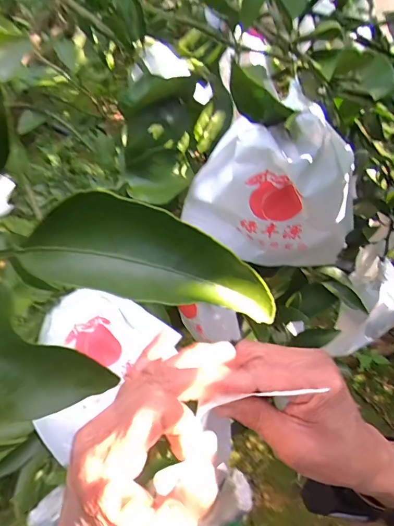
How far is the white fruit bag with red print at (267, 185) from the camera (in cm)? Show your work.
Edge pixels: (292, 82), (292, 266)
Actual size ≈ 15.5 cm
Size in the image = 266 - 82 = 184 px
Focal length ≈ 380 px
Distance from the camera = focal length * actual size / size in the image = 380 * 15.5 / 184 = 32.0 cm
